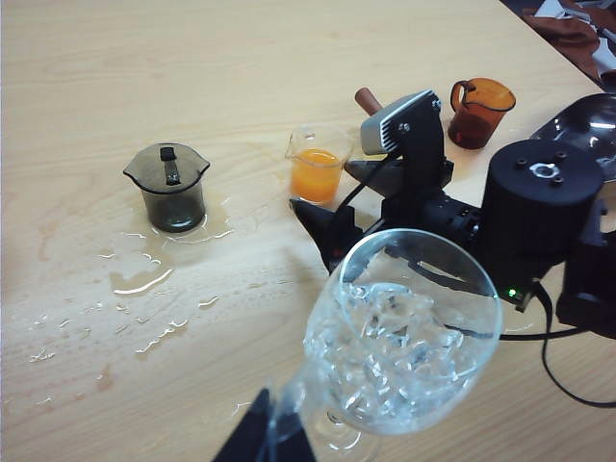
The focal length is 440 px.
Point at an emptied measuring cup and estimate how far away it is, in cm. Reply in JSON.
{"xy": [167, 170], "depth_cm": 39.7}
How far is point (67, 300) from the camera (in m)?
0.355
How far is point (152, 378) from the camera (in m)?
0.328
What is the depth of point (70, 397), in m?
0.313
